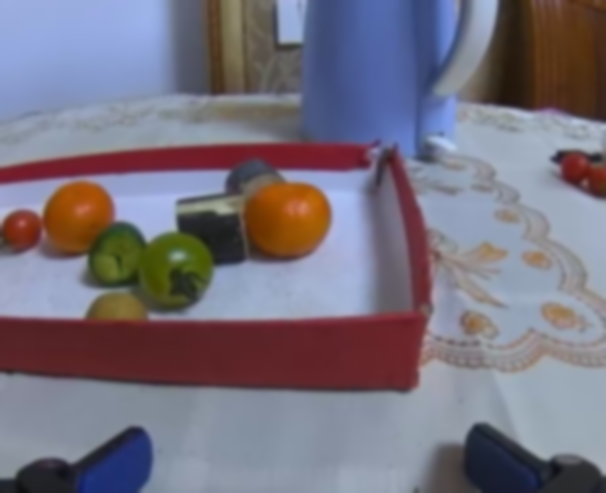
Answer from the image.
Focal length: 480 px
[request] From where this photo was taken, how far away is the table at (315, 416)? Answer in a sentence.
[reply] The depth at the table at (315, 416) is 0.160 m.
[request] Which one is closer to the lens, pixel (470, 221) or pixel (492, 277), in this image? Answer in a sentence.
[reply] The nearer to the camera, of pixel (470, 221) and pixel (492, 277), is pixel (492, 277).
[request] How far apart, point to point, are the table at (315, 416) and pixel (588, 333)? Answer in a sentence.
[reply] In the real scene, the table at (315, 416) and pixel (588, 333) are separated by 0.137 m, point to point.
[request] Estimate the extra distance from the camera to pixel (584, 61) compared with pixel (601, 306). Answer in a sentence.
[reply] Compared with pixel (601, 306), pixel (584, 61) is farther from the lens by 0.688 m.
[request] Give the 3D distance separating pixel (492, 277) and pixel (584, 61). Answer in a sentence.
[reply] Taking depth into account, pixel (492, 277) and pixel (584, 61) are 0.958 m apart.
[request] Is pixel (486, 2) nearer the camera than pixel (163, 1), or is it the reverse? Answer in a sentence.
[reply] Of pixel (486, 2) and pixel (163, 1), the shallower in depth is pixel (486, 2).
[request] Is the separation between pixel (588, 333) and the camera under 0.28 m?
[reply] Yes.
